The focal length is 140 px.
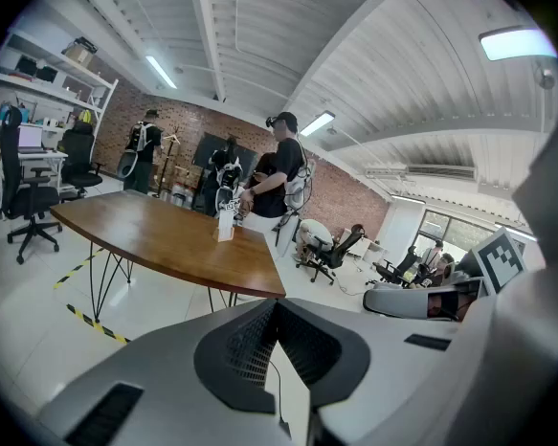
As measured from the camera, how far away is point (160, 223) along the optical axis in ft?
1.86

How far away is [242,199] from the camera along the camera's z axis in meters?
1.10

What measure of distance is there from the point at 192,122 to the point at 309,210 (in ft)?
12.98

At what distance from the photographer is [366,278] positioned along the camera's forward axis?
3.20 m

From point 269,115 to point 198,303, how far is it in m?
4.22

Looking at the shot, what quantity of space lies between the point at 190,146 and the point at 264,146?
1.84m

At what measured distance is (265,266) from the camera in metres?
0.61

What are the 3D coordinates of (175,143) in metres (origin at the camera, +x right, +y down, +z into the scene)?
(-2.459, -1.921, 2.772)

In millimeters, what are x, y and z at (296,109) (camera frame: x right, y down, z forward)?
(387, -2534, 2750)

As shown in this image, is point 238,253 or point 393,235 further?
point 393,235

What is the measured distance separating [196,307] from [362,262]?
196.00 inches

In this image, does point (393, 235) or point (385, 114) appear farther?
point (393, 235)

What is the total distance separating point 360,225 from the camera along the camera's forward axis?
2.05m

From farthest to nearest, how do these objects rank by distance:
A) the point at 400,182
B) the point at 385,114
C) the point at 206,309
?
the point at 400,182
the point at 385,114
the point at 206,309

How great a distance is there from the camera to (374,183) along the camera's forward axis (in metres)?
4.81

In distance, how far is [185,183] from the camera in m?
2.89

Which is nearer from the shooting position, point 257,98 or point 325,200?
point 257,98

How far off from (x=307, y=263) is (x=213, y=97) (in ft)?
14.87

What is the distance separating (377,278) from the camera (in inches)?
138.48

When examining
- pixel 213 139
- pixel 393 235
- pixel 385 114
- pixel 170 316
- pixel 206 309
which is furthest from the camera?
pixel 393 235

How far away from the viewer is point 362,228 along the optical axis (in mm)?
2045

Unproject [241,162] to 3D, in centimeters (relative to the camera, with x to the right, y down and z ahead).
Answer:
(-76.0, -124.5, 278.7)

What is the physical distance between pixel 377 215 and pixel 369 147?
3.20 m
